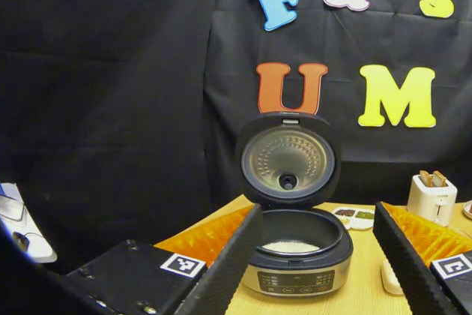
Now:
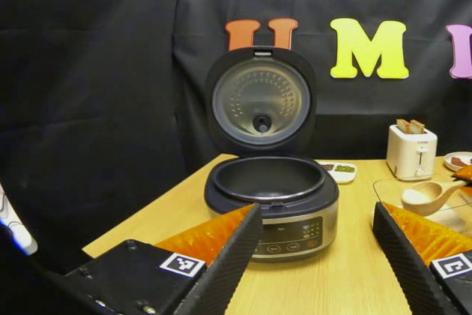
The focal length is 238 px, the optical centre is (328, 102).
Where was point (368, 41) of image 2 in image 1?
[397, 89]
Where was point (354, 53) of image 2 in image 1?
[382, 101]
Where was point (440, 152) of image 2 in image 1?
[459, 201]
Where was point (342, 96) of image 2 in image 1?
[368, 144]
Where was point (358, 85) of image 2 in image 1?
[385, 134]
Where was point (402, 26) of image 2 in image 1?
[432, 73]
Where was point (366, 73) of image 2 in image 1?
[393, 121]
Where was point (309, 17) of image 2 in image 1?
[338, 62]
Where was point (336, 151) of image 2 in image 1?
[358, 196]
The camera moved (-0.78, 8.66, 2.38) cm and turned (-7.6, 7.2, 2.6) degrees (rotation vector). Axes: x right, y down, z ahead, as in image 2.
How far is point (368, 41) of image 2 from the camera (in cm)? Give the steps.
Match in image 1: (397, 89)
Lens distortion: too large to triangulate
Estimated depth: about 102.7 cm
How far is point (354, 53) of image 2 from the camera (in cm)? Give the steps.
Match in image 1: (382, 101)
Lens distortion: too large to triangulate
Estimated depth: about 102.3 cm
